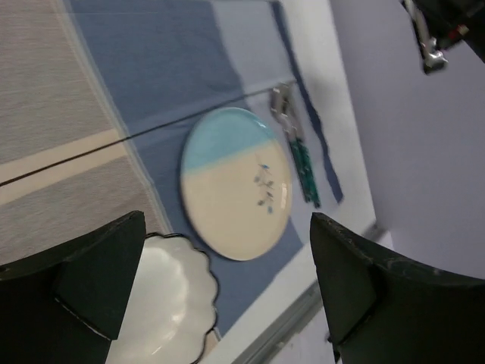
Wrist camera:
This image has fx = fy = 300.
**Question:** Which way should the camera turn, right or left, for the small scalloped white dish at (169,318) to still be visible after whatever is at the centre of the current view has left the frame?
Options: right | left
**Answer:** left

**Question:** The small scalloped white dish at (169,318) lands on which side, left or right, if the image is flipped side-to-side?
Options: left | right
**Answer:** right

